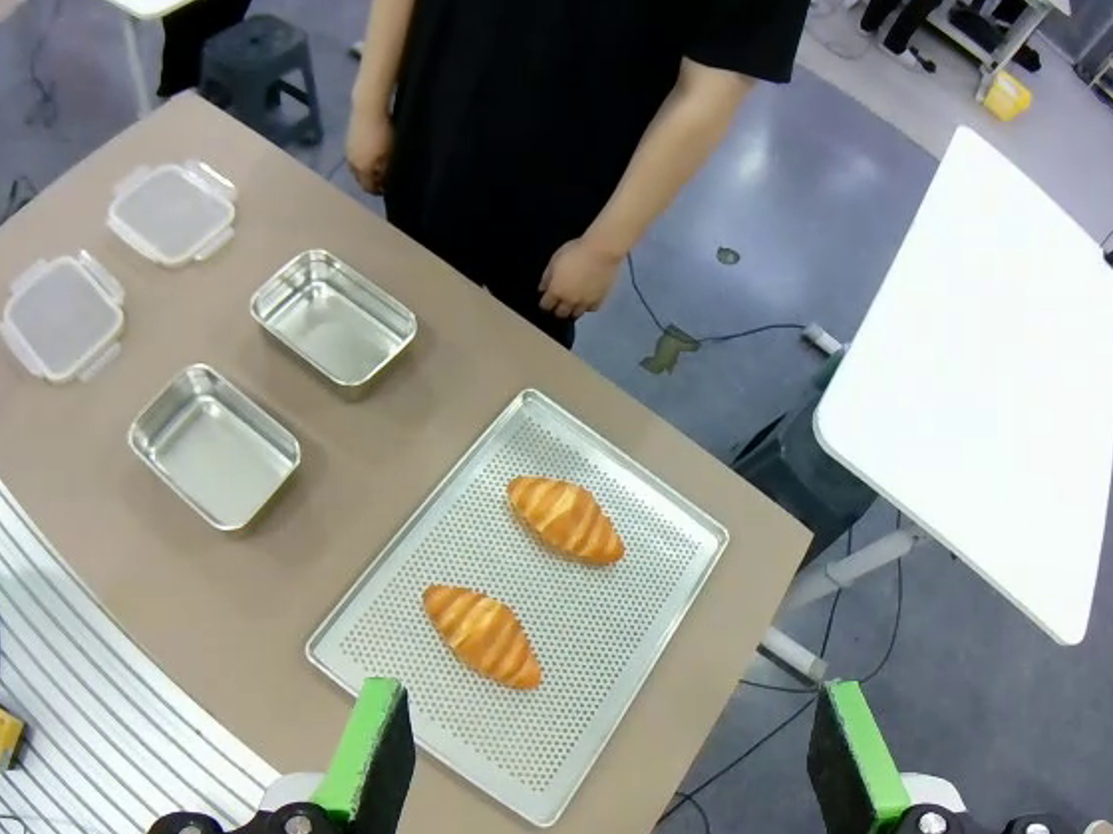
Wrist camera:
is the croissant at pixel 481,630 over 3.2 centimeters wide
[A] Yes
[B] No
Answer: A
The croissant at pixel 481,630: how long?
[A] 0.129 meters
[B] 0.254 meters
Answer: A
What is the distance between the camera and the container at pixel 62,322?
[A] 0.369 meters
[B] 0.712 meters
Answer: B
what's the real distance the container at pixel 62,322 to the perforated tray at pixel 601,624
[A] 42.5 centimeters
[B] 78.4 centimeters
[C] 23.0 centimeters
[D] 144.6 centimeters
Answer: B
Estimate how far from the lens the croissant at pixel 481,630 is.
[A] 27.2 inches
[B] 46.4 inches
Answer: A
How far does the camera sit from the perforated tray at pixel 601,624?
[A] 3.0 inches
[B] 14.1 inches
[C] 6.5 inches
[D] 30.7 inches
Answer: D
